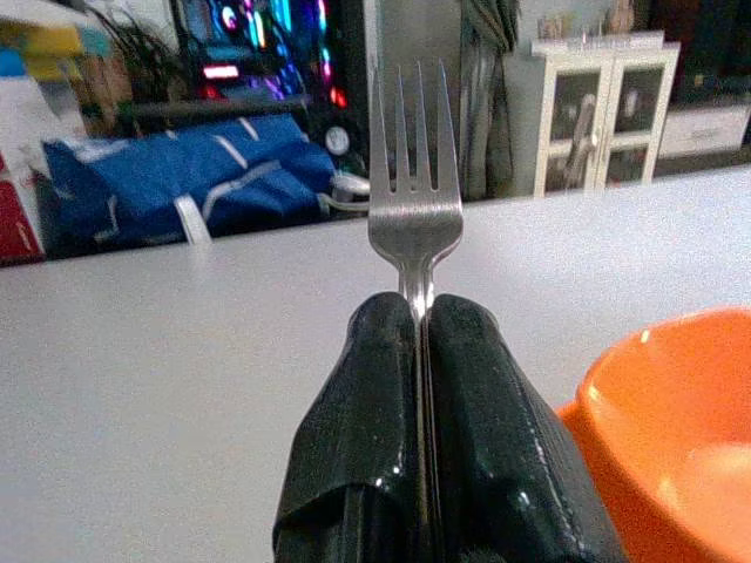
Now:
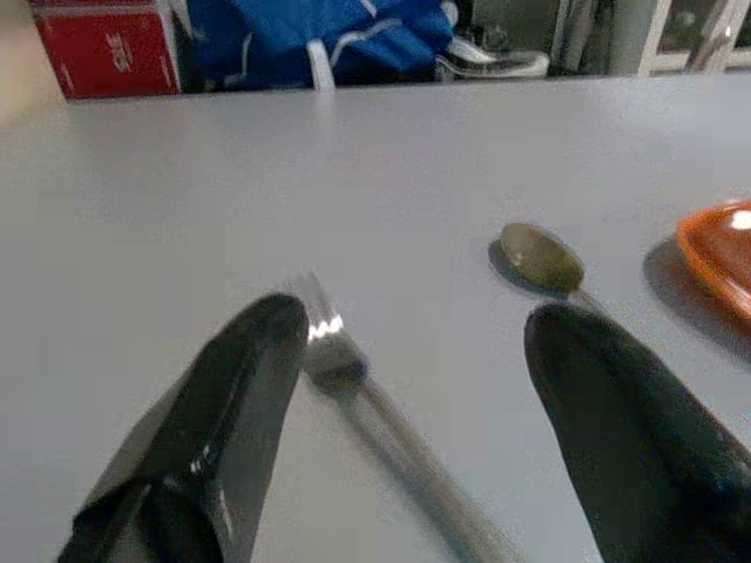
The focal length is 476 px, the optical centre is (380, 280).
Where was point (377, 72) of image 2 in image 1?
[255, 217]
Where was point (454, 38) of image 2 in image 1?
[337, 171]
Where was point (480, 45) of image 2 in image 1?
[367, 172]
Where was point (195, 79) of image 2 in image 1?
[65, 237]
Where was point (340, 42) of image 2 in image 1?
[212, 195]
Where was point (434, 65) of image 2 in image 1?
[317, 203]
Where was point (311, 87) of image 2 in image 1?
[185, 241]
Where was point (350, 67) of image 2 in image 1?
[225, 217]
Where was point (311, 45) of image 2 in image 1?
[179, 202]
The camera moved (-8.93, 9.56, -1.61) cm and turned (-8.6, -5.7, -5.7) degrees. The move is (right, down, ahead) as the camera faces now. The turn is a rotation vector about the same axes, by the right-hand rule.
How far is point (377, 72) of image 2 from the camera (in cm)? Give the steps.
Match in image 1: (255, 217)
Lens distortion: small
Corrected for the turn = (255, 217) rotated by (8.6, 5.7, 5.7) degrees = (312, 134)
Shift in x = 312 - 377 = -65 px
Pixels from centre = 312 - 380 = -68 px
Depth = (focal length * move right - pixels from centre * move ahead) / shift = (476 * (-8.93) - (-68) * (-1.61)) / (-65) = (-4250.68 - 109.48) / (-65) = -4360.16 / (-65) = 67.1 cm
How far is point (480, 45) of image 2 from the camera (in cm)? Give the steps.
Match in image 1: (367, 172)
Lens distortion: small
Corrected for the turn = (367, 172) rotated by (8.6, 5.7, 5.7) degrees = (430, 95)
Shift in x = 430 - 480 = -50 px
Pixels from centre = 430 - 380 = 50 px
Depth = (focal length * move right - pixels from centre * move ahead) / shift = (476 * (-8.93) - 50 * (-1.61)) / (-50) = (-4250.68 - (-80.5)) / (-50) = -4170.18 / (-50) = 83.4 cm
